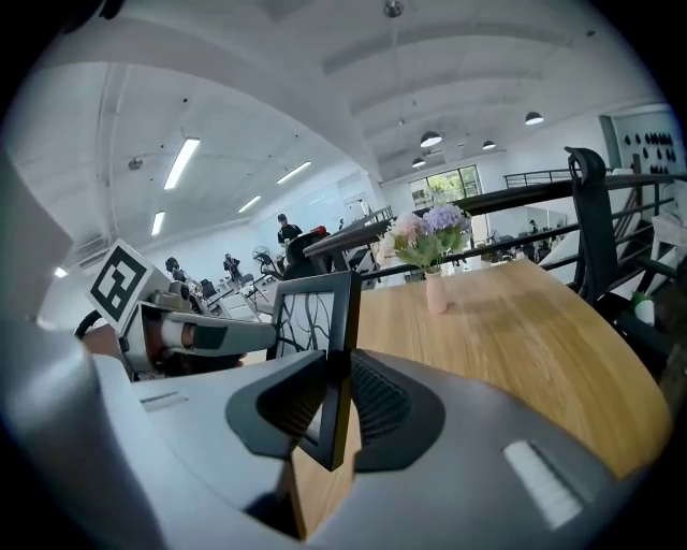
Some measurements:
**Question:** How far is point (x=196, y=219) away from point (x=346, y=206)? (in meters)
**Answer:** ~5.038 m

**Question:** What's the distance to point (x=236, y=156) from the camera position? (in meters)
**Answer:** ~3.036 m

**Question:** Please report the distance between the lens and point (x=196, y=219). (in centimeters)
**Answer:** ~415.7 cm

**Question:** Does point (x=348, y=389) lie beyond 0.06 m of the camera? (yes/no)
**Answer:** yes

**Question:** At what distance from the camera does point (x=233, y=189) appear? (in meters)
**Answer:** ~4.405 m

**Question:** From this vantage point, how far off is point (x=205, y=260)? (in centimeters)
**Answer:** ~445.6 cm

